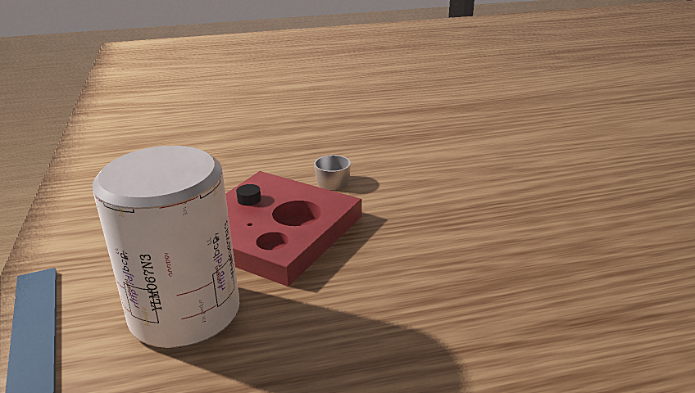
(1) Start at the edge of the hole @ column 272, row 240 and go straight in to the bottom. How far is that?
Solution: around 0.01 m
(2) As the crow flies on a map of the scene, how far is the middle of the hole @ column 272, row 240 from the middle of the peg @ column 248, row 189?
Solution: around 0.07 m
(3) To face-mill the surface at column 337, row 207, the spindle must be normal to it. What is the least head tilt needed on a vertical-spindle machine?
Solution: around 0 deg
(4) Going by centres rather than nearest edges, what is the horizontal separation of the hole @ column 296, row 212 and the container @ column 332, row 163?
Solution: around 0.09 m
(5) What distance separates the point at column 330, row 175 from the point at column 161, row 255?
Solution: around 0.23 m
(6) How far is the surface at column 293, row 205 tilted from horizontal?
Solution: around 90 deg
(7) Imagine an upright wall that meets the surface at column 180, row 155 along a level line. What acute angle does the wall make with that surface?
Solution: around 90 deg
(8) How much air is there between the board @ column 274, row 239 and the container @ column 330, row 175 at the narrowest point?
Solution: around 0.02 m
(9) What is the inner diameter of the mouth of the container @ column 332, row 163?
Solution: around 0.03 m
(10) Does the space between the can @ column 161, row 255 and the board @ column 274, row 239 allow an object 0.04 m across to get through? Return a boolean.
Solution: false
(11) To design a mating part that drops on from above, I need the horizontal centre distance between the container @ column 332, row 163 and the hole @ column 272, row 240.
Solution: around 0.13 m
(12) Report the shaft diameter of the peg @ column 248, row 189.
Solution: around 0.02 m
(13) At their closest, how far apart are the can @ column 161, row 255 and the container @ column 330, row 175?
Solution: around 0.15 m
